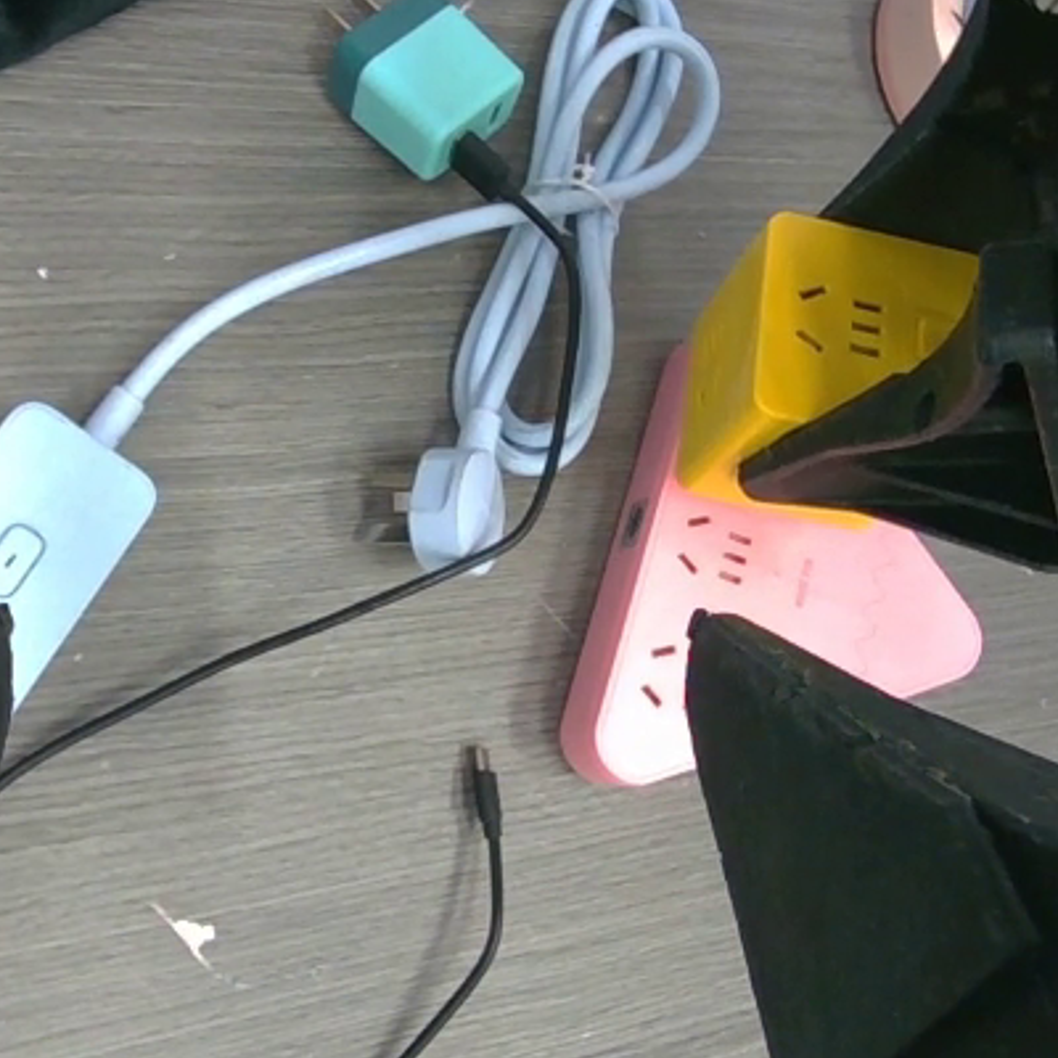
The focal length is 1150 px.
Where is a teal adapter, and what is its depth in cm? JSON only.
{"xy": [424, 78], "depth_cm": 33.2}
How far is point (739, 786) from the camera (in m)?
0.128
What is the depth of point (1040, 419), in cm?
20.2
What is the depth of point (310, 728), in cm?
33.2
